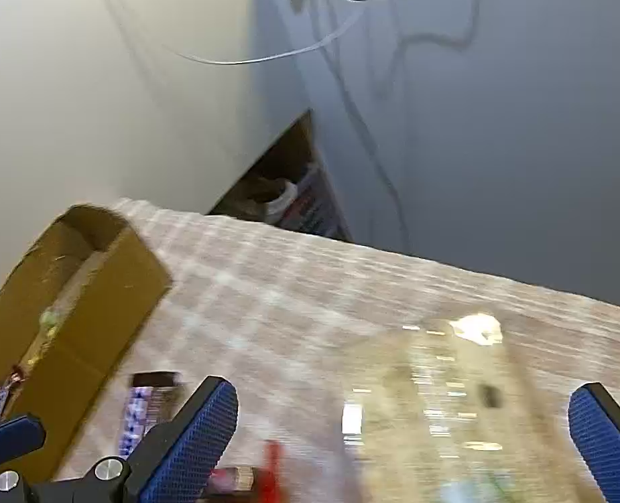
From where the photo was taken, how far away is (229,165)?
63.9cm

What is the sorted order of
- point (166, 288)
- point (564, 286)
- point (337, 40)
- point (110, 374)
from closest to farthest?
1. point (110, 374)
2. point (166, 288)
3. point (337, 40)
4. point (564, 286)

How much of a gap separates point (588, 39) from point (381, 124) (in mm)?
379

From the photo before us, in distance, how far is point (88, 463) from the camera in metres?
0.23

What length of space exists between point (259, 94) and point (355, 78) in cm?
16.0

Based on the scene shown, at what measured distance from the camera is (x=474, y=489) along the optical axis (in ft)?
0.41

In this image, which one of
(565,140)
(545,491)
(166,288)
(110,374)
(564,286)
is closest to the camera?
(545,491)

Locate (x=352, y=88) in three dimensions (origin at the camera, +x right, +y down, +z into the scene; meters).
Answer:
(0.064, -0.276, 0.662)

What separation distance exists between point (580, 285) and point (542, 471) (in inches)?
26.97

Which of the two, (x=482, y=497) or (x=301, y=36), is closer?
(x=482, y=497)

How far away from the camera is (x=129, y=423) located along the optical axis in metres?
0.22

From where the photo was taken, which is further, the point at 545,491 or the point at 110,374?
the point at 110,374

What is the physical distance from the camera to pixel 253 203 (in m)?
0.78

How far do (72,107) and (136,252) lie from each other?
26.6 cm

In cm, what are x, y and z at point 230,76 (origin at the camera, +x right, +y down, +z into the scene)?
(-13.3, -26.6, 59.3)

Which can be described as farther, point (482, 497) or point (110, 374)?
point (110, 374)

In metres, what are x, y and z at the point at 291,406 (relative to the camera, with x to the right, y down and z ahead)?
(-0.012, 0.083, 0.213)

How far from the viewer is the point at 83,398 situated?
0.846 feet

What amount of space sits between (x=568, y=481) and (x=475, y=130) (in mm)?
564

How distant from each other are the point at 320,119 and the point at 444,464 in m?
0.71

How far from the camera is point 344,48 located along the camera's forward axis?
0.61 metres

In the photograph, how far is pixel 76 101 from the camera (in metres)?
0.42

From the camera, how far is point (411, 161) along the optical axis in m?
0.70
